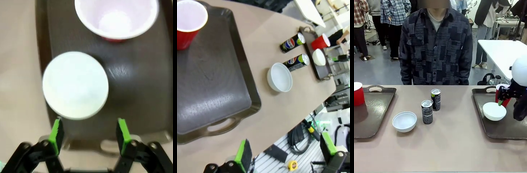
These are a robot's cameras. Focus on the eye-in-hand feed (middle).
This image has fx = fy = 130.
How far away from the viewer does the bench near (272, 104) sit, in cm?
49.3 cm
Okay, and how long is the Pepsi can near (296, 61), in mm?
100 mm
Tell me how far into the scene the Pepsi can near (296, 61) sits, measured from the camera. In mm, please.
506 mm
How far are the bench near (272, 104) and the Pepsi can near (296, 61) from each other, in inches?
7.7 in
